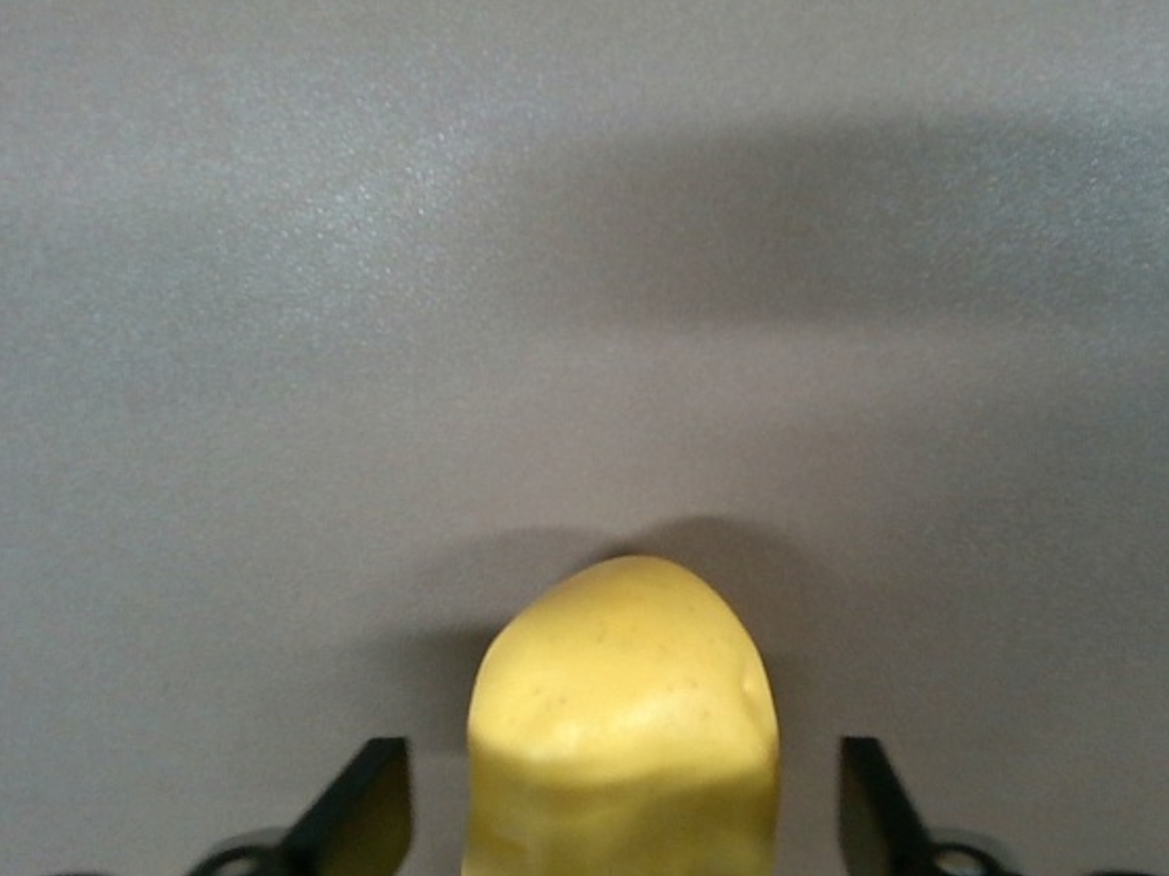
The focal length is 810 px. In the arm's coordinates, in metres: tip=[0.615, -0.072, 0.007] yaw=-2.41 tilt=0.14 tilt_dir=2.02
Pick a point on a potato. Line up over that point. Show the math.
Potato: pixel (623, 786)
Spot straight below the gripper: (625, 798)
Gap right in the picture ≈ 0.004 m
Gap up in the picture ≈ 0.025 m
Picture right, in the arm's axes = (cos(yaw), sin(yaw)) = (cos(-2.41), sin(-2.41)) = (-0.744, -0.668)
Picture up, in the arm's axes = (-sin(yaw), cos(yaw)) = (0.668, -0.744)
Move = gap right × picture right + gap up × picture up = 0.004 × (-0.744, -0.668) + 0.025 × (0.668, -0.744) = (0.014, -0.021) m
Target = tip + move = (0.615, -0.072) + (0.014, -0.021) = (0.629, -0.093) m
Length of the move = √(0.014² + (-0.021)²) = 0.025 m
Lined up already (within 0.02 m)? 0.025 ≥ 0.02, so no
